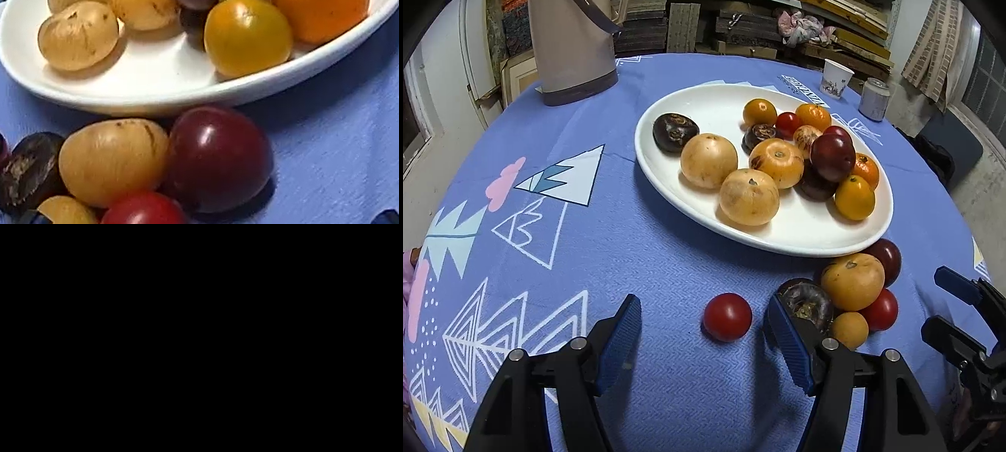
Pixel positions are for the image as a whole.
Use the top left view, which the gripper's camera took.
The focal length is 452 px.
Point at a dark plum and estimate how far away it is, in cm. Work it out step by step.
Pixel: (221, 159)
Endpoints: (210, 215), (227, 108)
Span in pixels = sqrt((227 - 210)^2 + (215 - 108)^2) = 108 px
Real span ≈ 3.9 cm
Distance = focal length * real span / span in pixels = 452 * 3.9 / 108 = 16.3 cm
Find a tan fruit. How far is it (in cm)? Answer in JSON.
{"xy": [115, 162], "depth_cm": 15.8}
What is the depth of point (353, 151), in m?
0.176
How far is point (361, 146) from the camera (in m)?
0.176
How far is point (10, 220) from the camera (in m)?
0.192
